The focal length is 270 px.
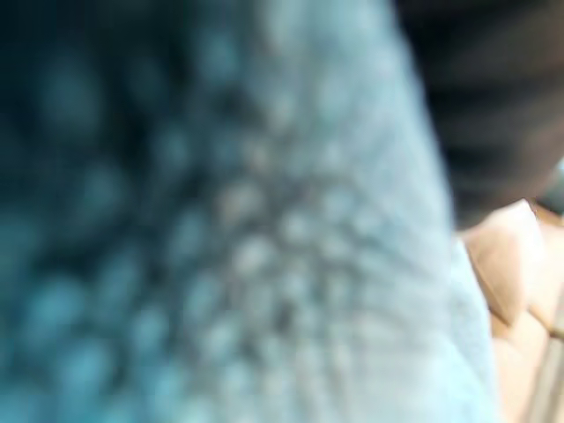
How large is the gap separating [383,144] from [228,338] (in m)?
0.062

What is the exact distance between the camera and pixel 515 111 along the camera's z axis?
2.45 inches

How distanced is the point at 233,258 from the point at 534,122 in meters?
0.076

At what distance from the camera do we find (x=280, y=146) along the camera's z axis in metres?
0.064

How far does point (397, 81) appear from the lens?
7.1 centimetres

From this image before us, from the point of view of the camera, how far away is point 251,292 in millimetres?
65

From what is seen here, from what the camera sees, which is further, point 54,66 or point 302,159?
point 302,159

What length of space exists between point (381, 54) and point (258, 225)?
0.051 metres

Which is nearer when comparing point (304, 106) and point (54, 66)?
point (54, 66)

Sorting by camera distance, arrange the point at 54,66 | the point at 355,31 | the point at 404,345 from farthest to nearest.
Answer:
the point at 404,345
the point at 355,31
the point at 54,66

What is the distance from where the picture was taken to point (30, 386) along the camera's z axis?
0.059 metres

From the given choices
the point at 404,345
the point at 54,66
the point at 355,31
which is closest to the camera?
the point at 54,66

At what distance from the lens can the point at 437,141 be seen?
72 millimetres

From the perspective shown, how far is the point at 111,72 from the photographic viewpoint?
0.045 m

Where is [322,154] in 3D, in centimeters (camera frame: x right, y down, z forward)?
(0.9, -1.8, 6.8)

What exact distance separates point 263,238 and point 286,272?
11 millimetres

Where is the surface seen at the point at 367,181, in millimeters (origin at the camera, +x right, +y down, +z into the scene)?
(21, -13, 75)

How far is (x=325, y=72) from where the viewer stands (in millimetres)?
62

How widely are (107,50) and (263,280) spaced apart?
5.2cm

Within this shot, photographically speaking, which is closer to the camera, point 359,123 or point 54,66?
point 54,66

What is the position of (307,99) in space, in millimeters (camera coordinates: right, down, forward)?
(4, -29, 63)

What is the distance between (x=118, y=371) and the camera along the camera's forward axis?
0.071 meters
